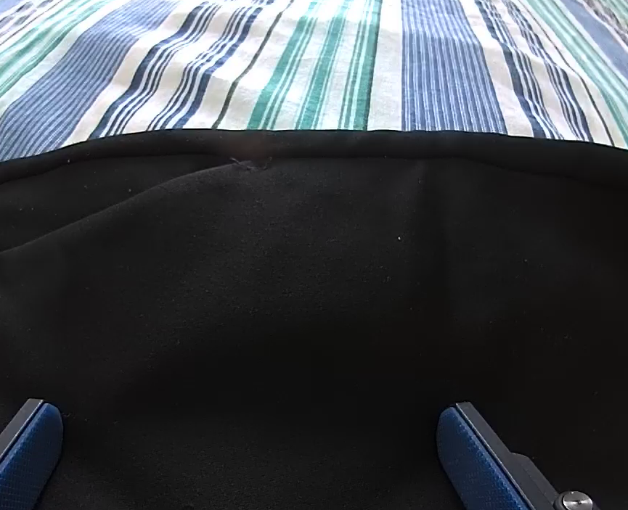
Estimate the camera's range to the surface at (558, 111). roughly 0.218 m
Guess how far the surface at (298, 497) is from the lens. roughly 0.090 m
Work out how far the surface at (202, 117) is from the camera's viewpoint. roughly 0.185 m
the depth at the surface at (582, 63)? roughly 0.280 m
Depth estimate for the surface at (248, 18), please. roughly 0.256 m
I'd like the distance from the camera to the surface at (502, 199). roughly 0.145 m
Estimate the distance from the camera to the surface at (64, 27). roughly 0.257 m
